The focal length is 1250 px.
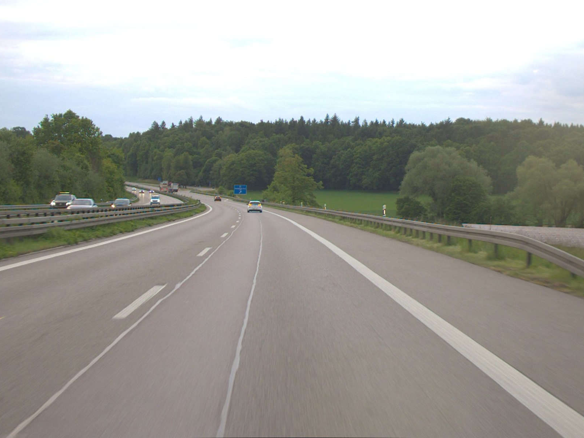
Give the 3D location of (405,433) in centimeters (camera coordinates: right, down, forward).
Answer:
(74, 139, 815)

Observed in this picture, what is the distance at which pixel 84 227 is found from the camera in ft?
151

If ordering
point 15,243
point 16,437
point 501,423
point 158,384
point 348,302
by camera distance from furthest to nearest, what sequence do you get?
1. point 15,243
2. point 348,302
3. point 158,384
4. point 501,423
5. point 16,437

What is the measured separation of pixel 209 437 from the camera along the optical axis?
7.94 m

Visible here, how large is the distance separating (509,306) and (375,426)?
9619mm

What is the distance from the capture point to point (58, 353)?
481 inches

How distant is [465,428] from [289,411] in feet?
4.26

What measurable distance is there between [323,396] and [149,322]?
5895mm

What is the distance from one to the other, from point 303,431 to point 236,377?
2468 millimetres

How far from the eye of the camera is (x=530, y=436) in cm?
801

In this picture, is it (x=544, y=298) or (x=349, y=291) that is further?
(x=349, y=291)

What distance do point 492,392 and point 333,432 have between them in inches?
86.3

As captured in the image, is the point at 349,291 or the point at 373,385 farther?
the point at 349,291

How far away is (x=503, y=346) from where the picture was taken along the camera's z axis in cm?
1302

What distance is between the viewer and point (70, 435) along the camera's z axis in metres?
7.98

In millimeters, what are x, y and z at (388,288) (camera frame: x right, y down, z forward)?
(1625, 1157, 21039)

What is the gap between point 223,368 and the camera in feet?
36.5

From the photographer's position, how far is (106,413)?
29.2ft

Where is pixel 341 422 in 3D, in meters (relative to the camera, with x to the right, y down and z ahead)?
(0.34, 1.38, 8.52)

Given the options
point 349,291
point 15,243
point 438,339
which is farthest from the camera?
point 15,243

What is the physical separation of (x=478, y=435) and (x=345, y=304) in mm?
9933

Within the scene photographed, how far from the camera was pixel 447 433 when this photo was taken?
8.28 m

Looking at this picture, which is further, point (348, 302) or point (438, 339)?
point (348, 302)
